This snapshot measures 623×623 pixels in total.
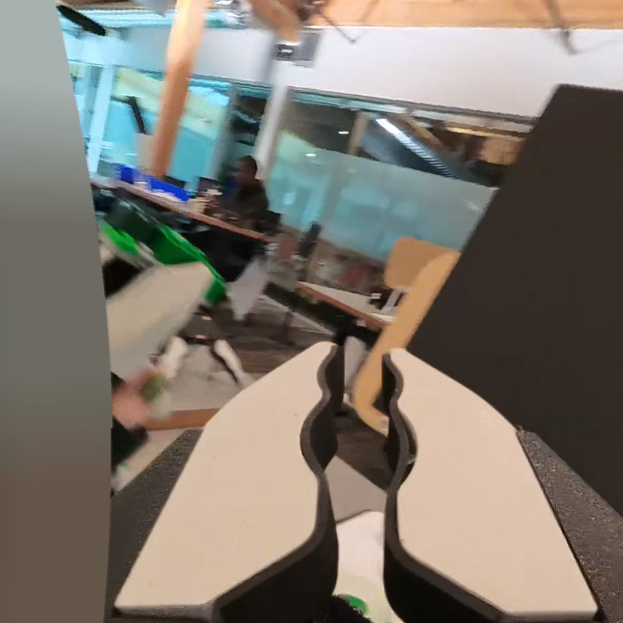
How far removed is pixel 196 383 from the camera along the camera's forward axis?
83.0 cm

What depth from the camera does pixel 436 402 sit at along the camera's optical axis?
3.88 inches

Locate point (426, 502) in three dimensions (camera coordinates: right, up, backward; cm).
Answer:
(1.9, -3.2, -7.2)

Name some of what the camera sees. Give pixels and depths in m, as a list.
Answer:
- seated person [247, 190]: 4.357 m
- black panel [619, 311]: 0.437 m
- wooden chair [407, 311]: 0.577 m

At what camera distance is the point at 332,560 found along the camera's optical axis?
6.7 centimetres

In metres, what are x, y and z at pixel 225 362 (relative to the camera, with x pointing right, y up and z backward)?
(-0.151, -0.103, -0.860)

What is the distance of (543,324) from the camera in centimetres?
47.4

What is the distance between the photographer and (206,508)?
0.246 ft

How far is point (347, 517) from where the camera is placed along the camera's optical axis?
60.2cm

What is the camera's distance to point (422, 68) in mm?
4839

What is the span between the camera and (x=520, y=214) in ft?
1.778
